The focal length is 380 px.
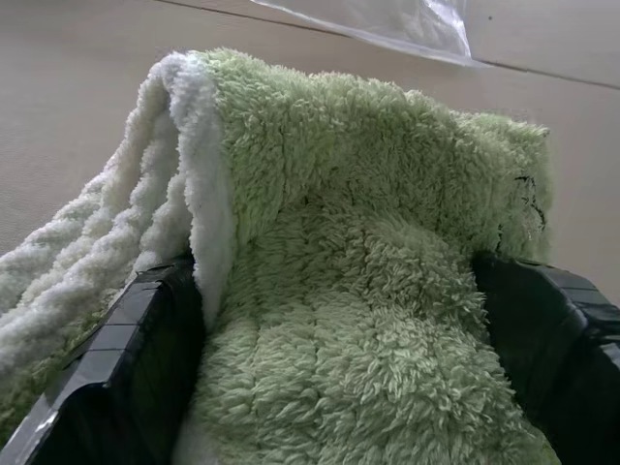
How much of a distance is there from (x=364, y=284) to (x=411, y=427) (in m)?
0.029

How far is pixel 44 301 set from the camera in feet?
0.241

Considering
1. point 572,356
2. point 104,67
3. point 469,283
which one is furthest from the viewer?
point 104,67

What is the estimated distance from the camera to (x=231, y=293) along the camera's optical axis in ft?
0.268

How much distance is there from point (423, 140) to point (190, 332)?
0.225ft

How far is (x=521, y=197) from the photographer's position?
0.096 meters

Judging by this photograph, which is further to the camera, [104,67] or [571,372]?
[104,67]

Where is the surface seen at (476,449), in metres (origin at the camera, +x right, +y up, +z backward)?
(0.029, -0.038, -0.065)

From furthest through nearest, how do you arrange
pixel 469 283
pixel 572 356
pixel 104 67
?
pixel 104 67, pixel 469 283, pixel 572 356

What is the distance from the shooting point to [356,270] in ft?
0.275

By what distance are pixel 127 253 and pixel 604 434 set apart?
0.092m

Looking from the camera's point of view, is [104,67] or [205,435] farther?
[104,67]

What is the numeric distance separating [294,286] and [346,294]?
1.1cm

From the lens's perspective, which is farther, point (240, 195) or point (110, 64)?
point (110, 64)

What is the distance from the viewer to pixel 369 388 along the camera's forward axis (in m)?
0.067

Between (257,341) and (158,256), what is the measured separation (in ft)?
0.093

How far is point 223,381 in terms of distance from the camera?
0.071m

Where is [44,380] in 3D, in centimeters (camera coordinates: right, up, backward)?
(-4.7, -2.6, -6.8)

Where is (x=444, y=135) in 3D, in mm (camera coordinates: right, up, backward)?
(34, 24, -93)

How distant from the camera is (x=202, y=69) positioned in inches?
2.84

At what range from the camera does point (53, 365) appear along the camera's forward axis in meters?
0.069

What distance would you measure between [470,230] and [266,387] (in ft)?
0.206

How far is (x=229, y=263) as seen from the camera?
3.17 inches
